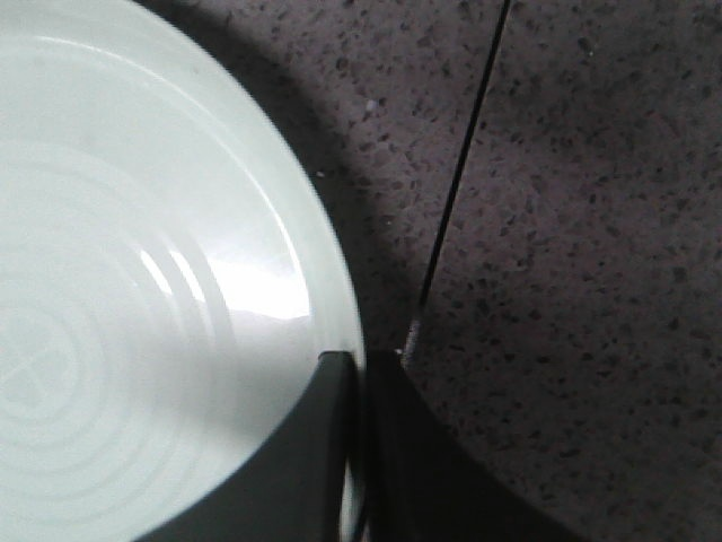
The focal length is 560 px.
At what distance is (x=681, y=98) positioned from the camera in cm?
12.6

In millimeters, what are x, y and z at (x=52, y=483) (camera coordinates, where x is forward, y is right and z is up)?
(147, -80, -61)

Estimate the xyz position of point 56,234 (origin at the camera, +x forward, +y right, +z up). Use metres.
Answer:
(0.142, -0.076, 0.004)

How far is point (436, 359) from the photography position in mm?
137

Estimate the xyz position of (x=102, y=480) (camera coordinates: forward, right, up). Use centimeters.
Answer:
(14.5, -6.6, -5.9)

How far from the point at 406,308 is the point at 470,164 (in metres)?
0.038

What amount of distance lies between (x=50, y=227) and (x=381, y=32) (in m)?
0.096

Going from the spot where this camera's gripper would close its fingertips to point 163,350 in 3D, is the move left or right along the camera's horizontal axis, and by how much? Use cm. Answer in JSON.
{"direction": "left", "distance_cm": 4.9}

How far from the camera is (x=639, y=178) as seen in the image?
0.128 meters

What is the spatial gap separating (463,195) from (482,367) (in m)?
0.042

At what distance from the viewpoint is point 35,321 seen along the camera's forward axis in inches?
5.68

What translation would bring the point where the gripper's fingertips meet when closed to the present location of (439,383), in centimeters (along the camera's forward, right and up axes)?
(1.7, 1.9, -0.2)

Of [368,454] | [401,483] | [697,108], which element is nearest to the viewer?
[401,483]

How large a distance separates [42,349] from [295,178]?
8.0cm

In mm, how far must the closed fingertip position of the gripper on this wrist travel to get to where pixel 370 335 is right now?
21

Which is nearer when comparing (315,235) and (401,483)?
(401,483)

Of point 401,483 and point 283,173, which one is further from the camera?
point 283,173

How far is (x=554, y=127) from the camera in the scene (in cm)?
13.0

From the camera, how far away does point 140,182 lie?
13.9cm

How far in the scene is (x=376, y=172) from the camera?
136 mm

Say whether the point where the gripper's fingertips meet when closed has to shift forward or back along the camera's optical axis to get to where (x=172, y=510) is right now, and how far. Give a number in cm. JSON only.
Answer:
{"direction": "forward", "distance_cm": 2.3}

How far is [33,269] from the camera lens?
14.3cm

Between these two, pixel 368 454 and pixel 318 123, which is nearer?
pixel 368 454

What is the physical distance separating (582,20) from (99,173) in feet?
0.394

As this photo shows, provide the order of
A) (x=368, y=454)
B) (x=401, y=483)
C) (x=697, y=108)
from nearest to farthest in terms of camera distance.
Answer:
(x=401, y=483)
(x=368, y=454)
(x=697, y=108)

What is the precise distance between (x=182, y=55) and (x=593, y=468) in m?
0.138

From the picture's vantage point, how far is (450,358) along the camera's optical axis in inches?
5.39
